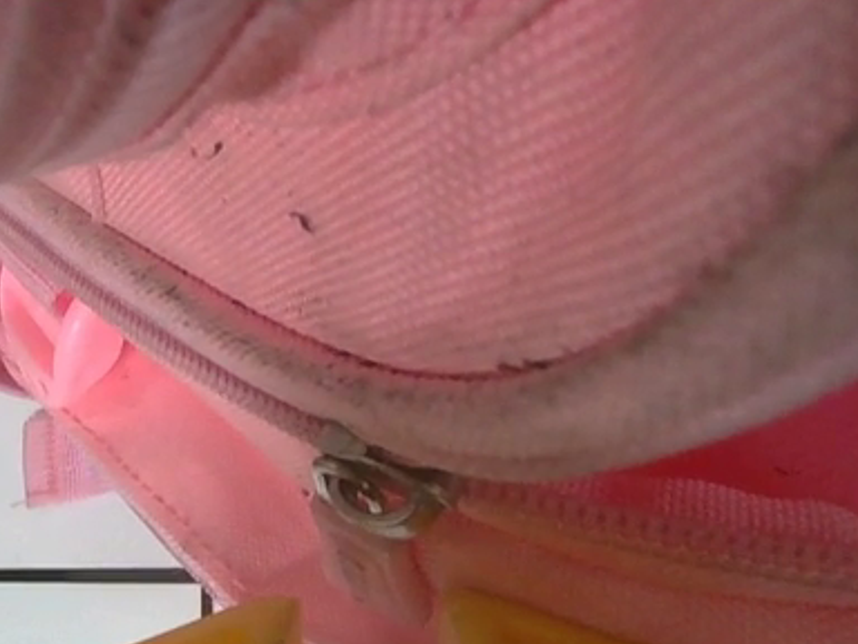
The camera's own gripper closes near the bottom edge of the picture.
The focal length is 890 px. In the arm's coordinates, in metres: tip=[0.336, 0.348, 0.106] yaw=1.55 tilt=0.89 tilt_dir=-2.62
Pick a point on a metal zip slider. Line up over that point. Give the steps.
Metal zip slider: at (376, 495)
Spot straight below the gripper: (393, 638)
Offset right in the image ≈ 0.009 m
Offset up in the image ≈ 0.014 m
Image right, in the arm's axes = (cos(yaw), sin(yaw)) = (cos(1.55), sin(1.55)) = (0.021, 1.000)
Image up, in the arm's axes = (-sin(yaw), cos(yaw)) = (-1.000, 0.021)
Move = offset right × image right + offset up × image up = 0.009 × (0.021, 1.000) + 0.014 × (-1.000, 0.021) = (-0.014, 0.009) m
Goal = tip + move = (0.336, 0.348) + (-0.014, 0.009) = (0.322, 0.357) m
Distance to move = √((-0.014)² + 0.009²) = 0.017 m
Lined up already (within 0.02 m)? 0.017 < 0.02, so yes
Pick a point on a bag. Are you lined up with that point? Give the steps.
Bag: at (532, 218)
Spot straight below the gripper: (393, 638)
Offset right in the image ≈ 0.032 m
Offset up in the image ≈ 0.031 m
Image right, in the arm's axes = (cos(yaw), sin(yaw)) = (cos(1.55), sin(1.55)) = (0.021, 1.000)
Image up, in the arm's axes = (-sin(yaw), cos(yaw)) = (-1.000, 0.021)
Move = offset right × image right + offset up × image up = 0.032 × (0.021, 1.000) + 0.031 × (-1.000, 0.021) = (-0.030, 0.033) m
Goal = tip + move = (0.336, 0.348) + (-0.030, 0.033) = (0.306, 0.381) m
Distance to move = √((-0.030)² + 0.033²) = 0.045 m
Lined up (within 0.02 m)? 0.045 ≥ 0.02, so no
